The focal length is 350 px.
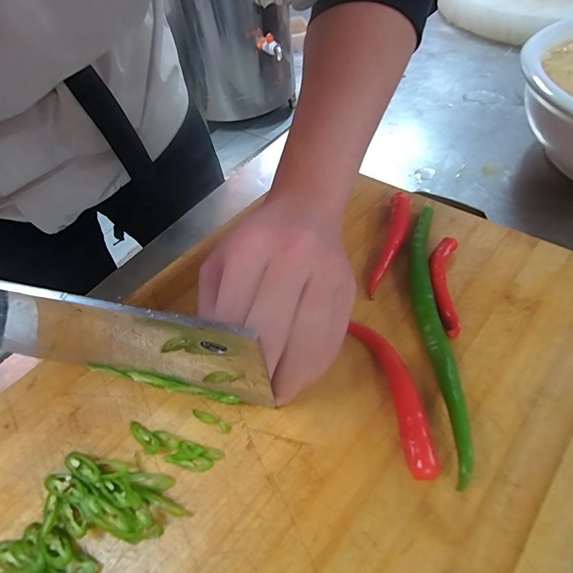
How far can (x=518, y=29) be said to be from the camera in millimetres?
466

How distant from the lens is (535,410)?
0.17m

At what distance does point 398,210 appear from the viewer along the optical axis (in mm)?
262

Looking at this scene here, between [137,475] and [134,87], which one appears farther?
[134,87]

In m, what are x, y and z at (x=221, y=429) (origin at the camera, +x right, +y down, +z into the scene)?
(-0.035, 0.077, 0.190)

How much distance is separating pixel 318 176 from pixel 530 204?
206 millimetres

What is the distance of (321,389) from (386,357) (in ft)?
0.13

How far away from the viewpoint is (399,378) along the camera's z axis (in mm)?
182

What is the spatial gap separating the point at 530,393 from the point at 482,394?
0.02 m

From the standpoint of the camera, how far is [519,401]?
0.18 meters

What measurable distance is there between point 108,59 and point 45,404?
32.1cm

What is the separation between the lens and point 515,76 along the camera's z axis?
0.43 meters

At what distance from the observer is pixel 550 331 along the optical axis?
199 millimetres

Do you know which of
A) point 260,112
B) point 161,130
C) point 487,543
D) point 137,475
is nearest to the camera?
point 487,543

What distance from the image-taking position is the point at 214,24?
5.611 ft

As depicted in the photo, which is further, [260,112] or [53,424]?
[260,112]

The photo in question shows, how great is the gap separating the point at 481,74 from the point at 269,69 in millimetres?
1708

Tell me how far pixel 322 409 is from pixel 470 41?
590 millimetres

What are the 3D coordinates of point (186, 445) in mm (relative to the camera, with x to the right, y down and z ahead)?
(-52, 83, 184)

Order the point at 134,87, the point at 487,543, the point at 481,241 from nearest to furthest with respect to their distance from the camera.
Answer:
the point at 487,543
the point at 481,241
the point at 134,87

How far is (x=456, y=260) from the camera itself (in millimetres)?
240

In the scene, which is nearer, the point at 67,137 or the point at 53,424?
the point at 53,424

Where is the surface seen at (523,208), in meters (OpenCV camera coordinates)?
(0.204, -0.067, 0.303)
